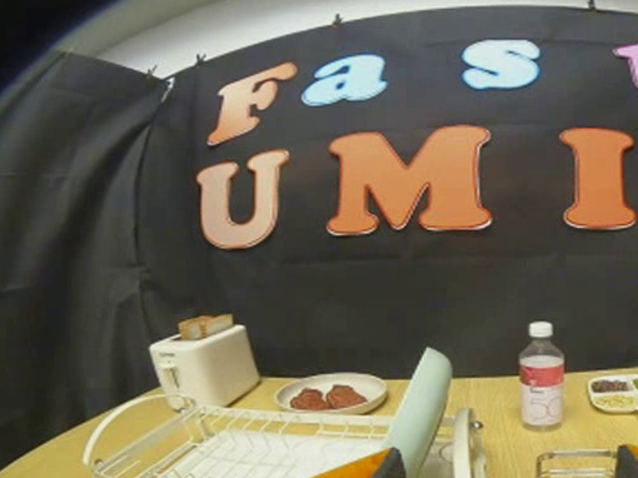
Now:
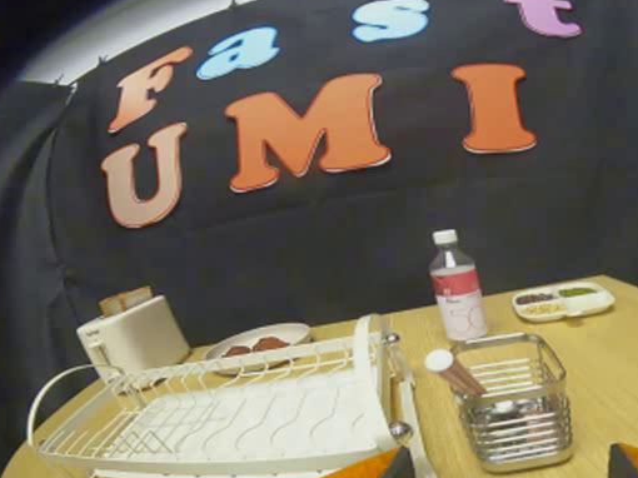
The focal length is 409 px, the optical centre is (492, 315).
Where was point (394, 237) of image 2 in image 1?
[483, 305]
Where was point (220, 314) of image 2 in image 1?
[298, 351]
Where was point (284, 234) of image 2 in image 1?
[375, 283]
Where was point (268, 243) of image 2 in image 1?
[357, 289]
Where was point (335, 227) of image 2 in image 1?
[427, 284]
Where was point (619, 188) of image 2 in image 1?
out of view
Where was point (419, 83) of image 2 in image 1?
[527, 143]
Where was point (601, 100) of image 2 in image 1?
out of view
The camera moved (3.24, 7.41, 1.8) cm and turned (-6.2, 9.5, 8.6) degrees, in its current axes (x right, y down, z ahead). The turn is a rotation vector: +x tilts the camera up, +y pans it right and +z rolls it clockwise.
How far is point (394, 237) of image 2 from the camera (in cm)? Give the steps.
Match in image 1: (483, 305)
Lens distortion: too large to triangulate
Estimated depth ≈ 78.8 cm
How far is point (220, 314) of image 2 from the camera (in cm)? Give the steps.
Match in image 1: (298, 351)
Lens distortion: too large to triangulate
Estimated depth ≈ 75.9 cm
